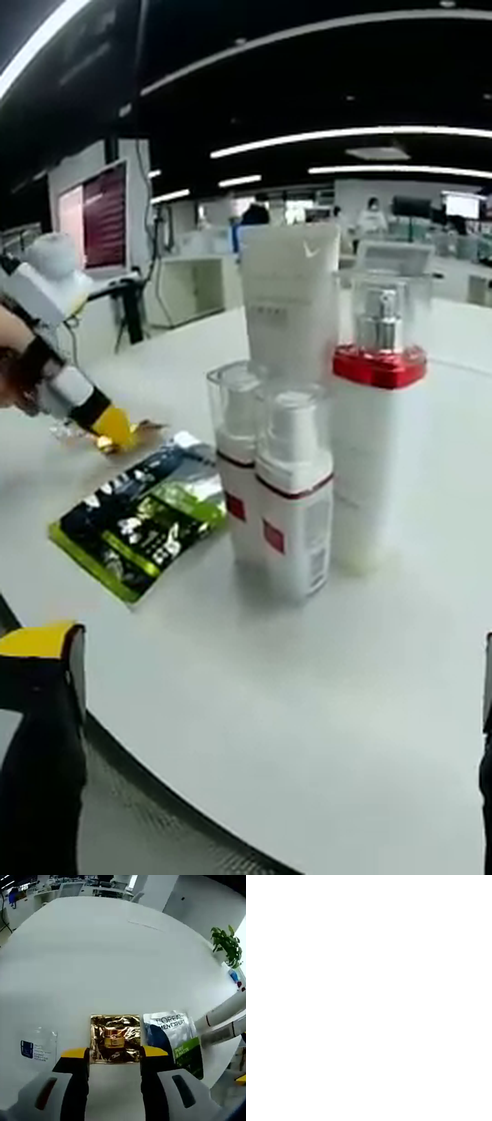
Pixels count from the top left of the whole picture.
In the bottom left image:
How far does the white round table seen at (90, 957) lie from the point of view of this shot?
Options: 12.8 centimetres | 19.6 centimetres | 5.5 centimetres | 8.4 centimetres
19.6 centimetres

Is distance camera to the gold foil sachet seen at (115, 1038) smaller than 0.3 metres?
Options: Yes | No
Yes

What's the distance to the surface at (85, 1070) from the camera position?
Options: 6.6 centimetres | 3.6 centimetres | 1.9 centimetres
6.6 centimetres

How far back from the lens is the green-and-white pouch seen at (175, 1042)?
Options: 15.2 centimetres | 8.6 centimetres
15.2 centimetres

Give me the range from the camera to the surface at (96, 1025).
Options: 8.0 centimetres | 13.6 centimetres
13.6 centimetres

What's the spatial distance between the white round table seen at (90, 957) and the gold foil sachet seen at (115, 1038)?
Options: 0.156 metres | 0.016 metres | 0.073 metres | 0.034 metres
0.156 metres

